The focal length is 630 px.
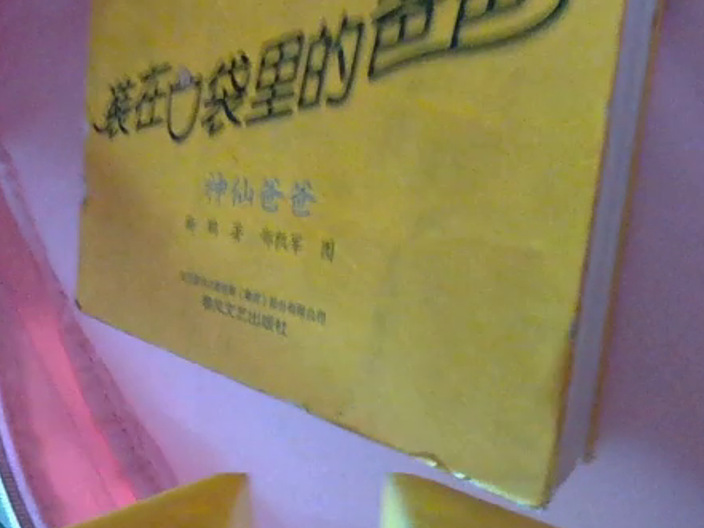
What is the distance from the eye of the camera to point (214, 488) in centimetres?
8.3

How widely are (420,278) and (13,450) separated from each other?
15.1 cm

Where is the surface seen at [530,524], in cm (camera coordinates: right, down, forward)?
(2.1, 3.1, 7.6)

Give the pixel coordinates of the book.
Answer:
[361, 169]

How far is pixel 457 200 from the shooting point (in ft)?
0.305

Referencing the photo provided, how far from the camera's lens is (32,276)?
20.5 cm

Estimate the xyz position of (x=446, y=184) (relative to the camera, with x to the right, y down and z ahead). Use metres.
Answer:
(0.014, -0.012, 0.094)

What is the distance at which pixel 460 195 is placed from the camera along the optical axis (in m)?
0.093

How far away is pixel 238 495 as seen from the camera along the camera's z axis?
0.083 metres

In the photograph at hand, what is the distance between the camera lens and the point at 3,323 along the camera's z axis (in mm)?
196

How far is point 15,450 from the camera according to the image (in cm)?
18.2

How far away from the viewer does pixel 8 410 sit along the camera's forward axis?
18.5 cm
